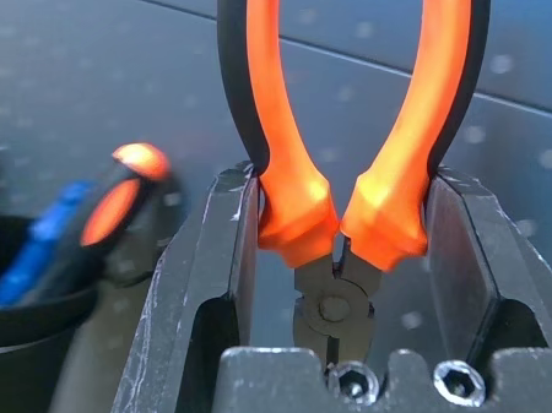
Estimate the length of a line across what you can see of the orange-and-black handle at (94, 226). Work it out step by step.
Real size: about 2.2 cm
Edge pixels: (74, 213), (117, 242)
Size in pixels = sqrt((117 - 74)^2 + (242 - 213)^2) = 52 px
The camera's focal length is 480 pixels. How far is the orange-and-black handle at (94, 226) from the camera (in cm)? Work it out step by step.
Depth = focal length * real size / size in pixels = 480 * 2.2 / 52 = 20.3 cm
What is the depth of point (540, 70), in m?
0.15
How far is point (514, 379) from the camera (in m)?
0.07
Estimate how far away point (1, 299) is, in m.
0.21
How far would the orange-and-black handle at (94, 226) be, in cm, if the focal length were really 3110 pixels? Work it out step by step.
Depth = focal length * real size / size in pixels = 3110 * 2.2 / 52 = 131.6 cm
